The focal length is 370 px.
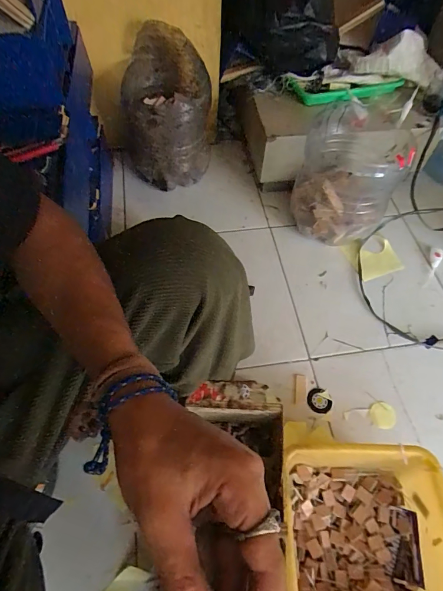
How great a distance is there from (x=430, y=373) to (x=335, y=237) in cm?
37.8

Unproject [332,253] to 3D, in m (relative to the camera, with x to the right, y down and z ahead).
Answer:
(0.294, -0.110, 0.976)

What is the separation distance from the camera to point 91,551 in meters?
0.63

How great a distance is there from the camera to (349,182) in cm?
82.9

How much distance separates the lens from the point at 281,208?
1046 millimetres

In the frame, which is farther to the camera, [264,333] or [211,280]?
[264,333]

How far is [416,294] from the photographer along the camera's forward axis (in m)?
0.93

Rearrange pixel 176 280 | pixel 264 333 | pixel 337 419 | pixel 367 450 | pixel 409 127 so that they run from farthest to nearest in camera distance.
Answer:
pixel 409 127, pixel 264 333, pixel 337 419, pixel 367 450, pixel 176 280

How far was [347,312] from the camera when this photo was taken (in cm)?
89.9

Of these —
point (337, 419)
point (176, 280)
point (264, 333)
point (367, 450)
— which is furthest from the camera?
point (264, 333)

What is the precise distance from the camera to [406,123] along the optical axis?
3.059 ft

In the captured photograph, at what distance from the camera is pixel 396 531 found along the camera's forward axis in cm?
62.9

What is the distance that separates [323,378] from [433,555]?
34.1 cm

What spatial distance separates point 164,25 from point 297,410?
3.021 ft

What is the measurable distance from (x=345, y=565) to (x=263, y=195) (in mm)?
877

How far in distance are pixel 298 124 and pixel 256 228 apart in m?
0.28

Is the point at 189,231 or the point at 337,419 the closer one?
the point at 189,231

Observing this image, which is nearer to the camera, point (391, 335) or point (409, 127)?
point (391, 335)

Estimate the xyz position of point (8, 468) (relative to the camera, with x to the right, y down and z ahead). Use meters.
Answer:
(-0.227, 0.184, 0.392)

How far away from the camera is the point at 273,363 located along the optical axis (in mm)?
814

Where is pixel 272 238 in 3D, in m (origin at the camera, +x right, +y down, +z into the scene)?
(0.140, -0.156, 1.012)

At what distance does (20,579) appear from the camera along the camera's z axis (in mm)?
363

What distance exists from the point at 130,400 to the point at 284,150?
0.89 metres
